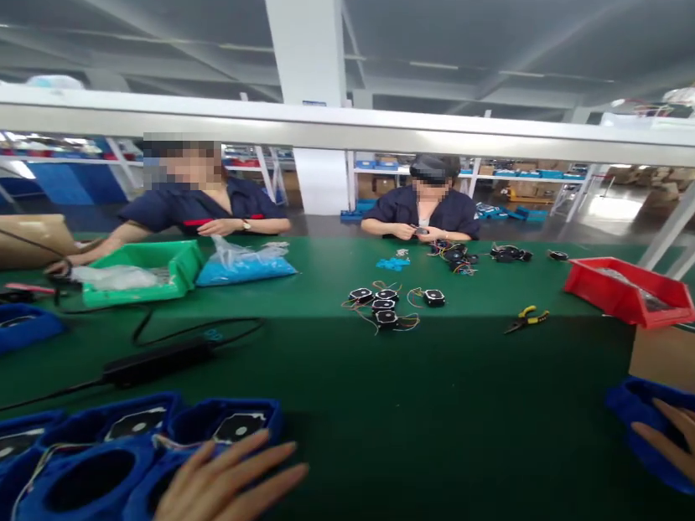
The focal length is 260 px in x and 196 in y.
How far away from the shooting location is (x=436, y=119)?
14.08 inches

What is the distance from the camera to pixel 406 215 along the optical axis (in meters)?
1.130

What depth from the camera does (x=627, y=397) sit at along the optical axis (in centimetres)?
27.1

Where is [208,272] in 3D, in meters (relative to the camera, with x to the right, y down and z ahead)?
(-0.348, 0.045, 0.794)

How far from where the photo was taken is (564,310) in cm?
53.1

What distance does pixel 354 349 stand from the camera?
1.655ft

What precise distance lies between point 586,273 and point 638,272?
0.554 ft

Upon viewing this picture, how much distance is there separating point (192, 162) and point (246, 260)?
55.8 centimetres

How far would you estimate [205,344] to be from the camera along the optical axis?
493mm

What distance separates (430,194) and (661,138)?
741 mm

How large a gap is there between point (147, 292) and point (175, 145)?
73.2cm

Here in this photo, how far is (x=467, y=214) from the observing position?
3.487 feet

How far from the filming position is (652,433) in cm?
20.9

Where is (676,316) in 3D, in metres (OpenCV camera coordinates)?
(0.719, 0.164, 0.413)

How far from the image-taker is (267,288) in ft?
2.659

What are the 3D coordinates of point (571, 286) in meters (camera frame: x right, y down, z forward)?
(0.615, 0.094, 0.595)
